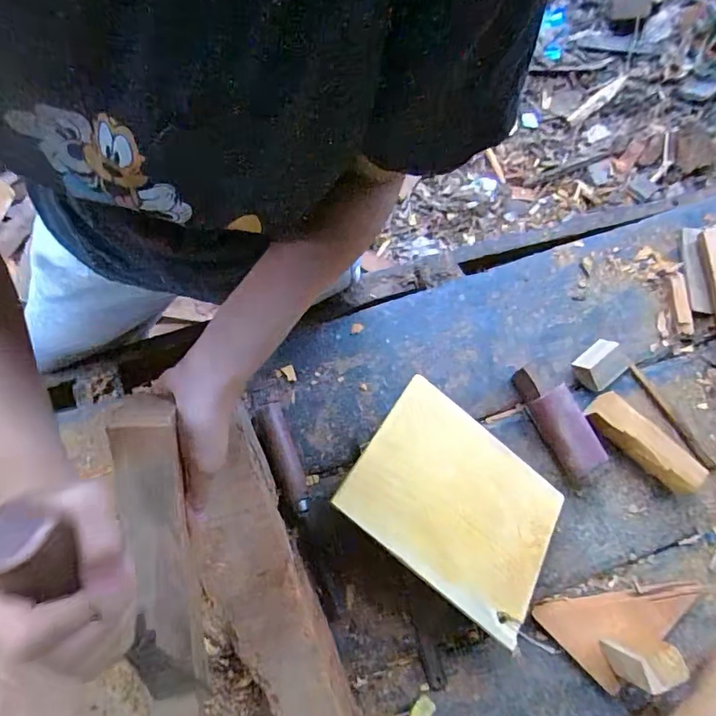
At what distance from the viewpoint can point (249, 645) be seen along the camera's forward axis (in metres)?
0.436

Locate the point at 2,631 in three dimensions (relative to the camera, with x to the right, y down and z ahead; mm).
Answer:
(-133, 103, 189)

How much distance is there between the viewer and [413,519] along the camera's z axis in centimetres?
54.9

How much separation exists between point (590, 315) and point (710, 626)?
404mm

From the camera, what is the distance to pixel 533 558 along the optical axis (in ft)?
1.881

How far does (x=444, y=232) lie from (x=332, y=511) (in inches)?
38.20

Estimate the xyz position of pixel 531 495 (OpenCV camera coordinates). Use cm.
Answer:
(20.5, 16.2, 59.4)

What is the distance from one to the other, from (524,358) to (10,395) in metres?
0.575

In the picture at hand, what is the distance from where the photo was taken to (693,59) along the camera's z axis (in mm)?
1432

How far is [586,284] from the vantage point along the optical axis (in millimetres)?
714

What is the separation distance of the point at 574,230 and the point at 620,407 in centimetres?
86.2

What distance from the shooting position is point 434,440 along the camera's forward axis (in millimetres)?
580

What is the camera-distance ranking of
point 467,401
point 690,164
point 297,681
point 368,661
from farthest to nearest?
point 690,164
point 467,401
point 368,661
point 297,681

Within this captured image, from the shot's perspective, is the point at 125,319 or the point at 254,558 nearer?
the point at 254,558

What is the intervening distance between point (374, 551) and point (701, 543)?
0.414 meters

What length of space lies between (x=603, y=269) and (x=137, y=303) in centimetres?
63.3

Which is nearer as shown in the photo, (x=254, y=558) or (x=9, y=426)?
(x=9, y=426)

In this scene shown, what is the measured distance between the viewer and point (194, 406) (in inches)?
12.57

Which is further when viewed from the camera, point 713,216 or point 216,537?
point 713,216

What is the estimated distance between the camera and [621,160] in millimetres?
1437

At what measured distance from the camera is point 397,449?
56.1 centimetres

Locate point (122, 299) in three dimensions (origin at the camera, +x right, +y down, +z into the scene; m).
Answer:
(-0.280, -0.070, 0.598)

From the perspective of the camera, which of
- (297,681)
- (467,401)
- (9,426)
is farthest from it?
(467,401)
